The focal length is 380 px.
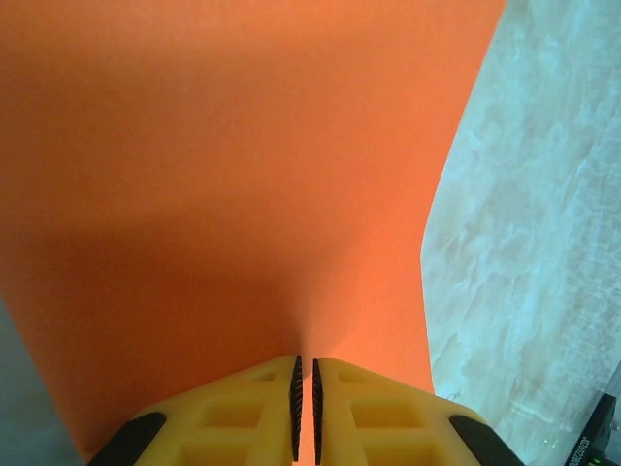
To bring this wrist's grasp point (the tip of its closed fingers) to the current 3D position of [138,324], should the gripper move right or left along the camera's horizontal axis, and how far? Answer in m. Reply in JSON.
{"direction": "left", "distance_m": 0.031}

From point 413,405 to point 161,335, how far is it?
48mm

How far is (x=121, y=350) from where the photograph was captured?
2.65 inches

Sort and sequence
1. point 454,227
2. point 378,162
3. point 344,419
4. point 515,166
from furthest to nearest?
point 515,166
point 454,227
point 378,162
point 344,419

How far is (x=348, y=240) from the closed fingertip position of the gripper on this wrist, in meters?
0.035

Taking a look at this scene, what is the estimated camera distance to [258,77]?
7.4 centimetres

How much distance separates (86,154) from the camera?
5.8 cm

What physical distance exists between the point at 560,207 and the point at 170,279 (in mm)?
209

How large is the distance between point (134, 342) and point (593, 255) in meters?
0.304

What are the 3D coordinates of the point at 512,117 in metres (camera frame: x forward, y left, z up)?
(0.147, -0.081, 0.046)

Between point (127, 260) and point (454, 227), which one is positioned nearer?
point (127, 260)

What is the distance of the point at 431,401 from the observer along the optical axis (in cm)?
6.9

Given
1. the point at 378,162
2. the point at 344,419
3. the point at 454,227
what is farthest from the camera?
the point at 454,227

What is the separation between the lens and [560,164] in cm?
19.0

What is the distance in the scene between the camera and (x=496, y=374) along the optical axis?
18.6 centimetres

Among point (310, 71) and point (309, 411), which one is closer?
point (310, 71)

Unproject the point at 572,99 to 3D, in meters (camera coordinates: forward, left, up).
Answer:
(0.184, -0.131, 0.067)

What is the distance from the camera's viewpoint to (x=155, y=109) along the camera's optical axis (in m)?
0.063

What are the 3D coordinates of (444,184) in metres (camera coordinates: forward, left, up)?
(0.124, -0.046, 0.017)

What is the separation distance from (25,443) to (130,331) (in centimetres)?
2.2

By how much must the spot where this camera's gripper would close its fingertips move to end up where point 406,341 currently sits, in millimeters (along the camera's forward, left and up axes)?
(32, -33, 0)

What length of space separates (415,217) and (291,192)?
4.9 centimetres

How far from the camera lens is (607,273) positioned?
0.996ft

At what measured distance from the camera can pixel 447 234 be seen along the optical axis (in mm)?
131

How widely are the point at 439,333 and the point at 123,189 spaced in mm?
120

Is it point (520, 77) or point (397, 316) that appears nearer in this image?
point (397, 316)

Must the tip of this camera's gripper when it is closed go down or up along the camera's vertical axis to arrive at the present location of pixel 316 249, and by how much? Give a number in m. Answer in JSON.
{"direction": "up", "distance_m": 0.031}
